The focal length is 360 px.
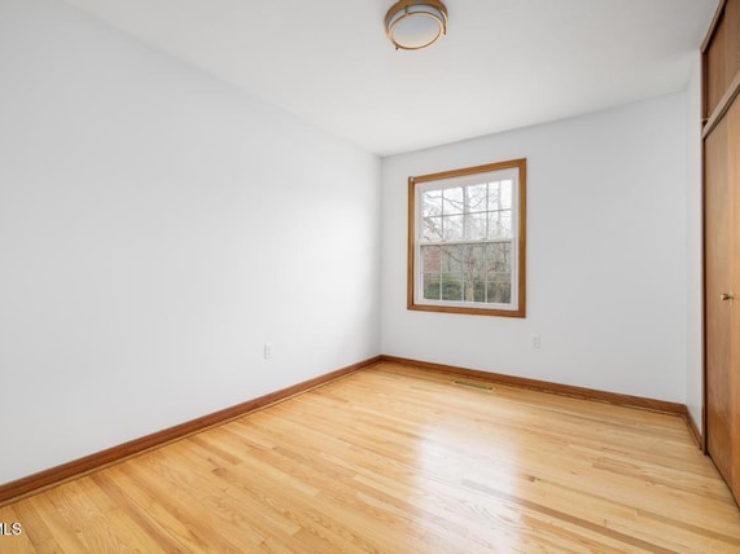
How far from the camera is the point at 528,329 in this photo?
364 centimetres

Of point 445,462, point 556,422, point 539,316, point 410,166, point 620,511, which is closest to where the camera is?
point 620,511

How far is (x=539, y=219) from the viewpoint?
141 inches

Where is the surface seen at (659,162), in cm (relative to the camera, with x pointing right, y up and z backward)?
(243, 96, -304)

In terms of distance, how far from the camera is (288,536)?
156cm

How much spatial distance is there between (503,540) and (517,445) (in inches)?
37.1

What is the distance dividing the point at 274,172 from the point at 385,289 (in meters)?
2.09

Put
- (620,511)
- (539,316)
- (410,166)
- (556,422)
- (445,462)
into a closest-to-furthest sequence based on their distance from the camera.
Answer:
(620,511)
(445,462)
(556,422)
(539,316)
(410,166)

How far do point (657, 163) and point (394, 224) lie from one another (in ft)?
8.54

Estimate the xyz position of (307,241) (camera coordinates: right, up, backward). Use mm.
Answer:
(-623, 354, -3554)

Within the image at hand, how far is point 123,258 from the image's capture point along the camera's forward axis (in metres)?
2.21

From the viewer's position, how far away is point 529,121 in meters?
3.49

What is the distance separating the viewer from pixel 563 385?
11.3 feet

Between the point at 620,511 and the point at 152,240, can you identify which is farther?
the point at 152,240

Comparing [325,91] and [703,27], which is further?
[325,91]

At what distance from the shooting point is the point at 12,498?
1.77 m

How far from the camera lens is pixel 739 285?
1704mm

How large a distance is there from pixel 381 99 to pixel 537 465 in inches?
116

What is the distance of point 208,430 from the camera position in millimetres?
2609

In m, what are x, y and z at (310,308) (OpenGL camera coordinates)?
(-0.60, -0.32, -3.59)

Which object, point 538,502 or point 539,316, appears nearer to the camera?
point 538,502

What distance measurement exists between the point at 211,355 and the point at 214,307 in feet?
1.19

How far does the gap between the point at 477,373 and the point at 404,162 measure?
8.69 feet
